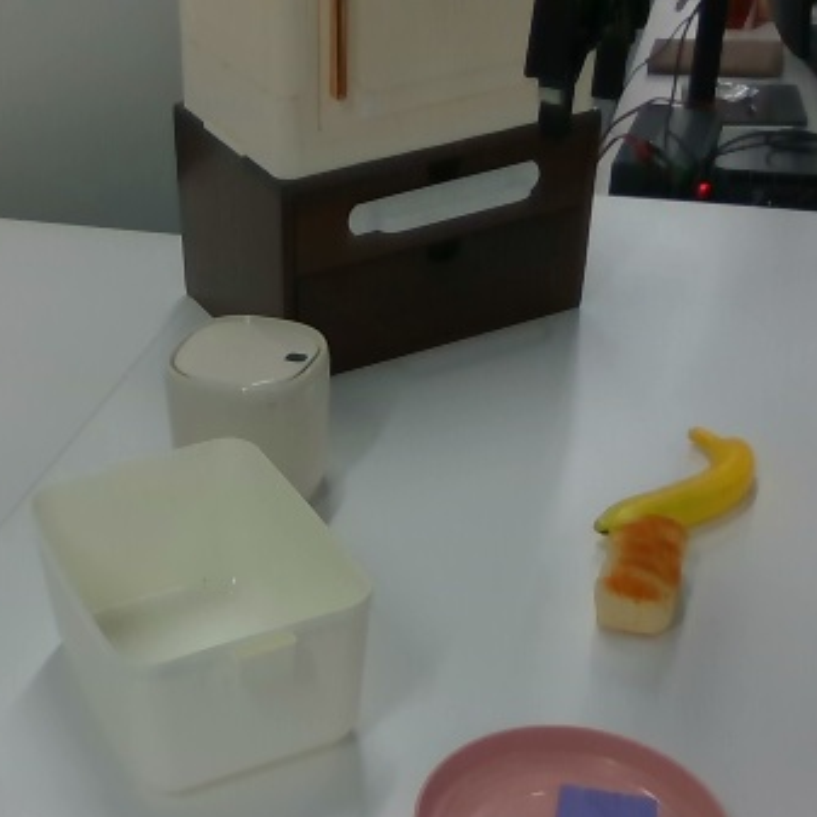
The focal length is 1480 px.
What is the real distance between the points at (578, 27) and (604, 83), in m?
0.09
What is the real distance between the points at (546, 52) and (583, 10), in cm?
3.4
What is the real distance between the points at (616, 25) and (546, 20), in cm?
10.4
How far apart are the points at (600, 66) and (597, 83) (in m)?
0.01
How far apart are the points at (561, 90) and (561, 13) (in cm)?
5.7
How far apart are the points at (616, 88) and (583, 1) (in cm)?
11.7
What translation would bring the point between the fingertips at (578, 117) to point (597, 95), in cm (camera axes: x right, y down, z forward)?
2.2, -2.5, 3.0
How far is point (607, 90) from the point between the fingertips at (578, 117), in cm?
4.5
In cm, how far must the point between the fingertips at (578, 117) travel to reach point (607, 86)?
4.5
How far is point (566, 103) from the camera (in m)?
1.01
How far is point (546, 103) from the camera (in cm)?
100.9
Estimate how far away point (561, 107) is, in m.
1.01
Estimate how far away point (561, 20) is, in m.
0.96
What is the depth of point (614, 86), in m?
1.08
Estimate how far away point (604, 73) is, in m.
1.08
